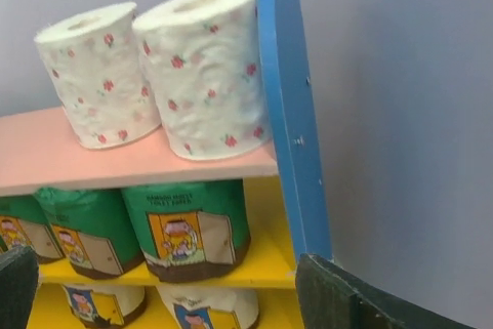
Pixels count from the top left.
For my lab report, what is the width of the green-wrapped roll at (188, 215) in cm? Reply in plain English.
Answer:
The true width of the green-wrapped roll at (188, 215) is 10.5 cm.
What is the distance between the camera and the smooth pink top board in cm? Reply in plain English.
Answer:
In camera coordinates, the smooth pink top board has a depth of 51.1 cm.
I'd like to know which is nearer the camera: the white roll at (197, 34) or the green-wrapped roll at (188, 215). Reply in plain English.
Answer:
Of the white roll at (197, 34) and the green-wrapped roll at (188, 215), the shallower in depth is the white roll.
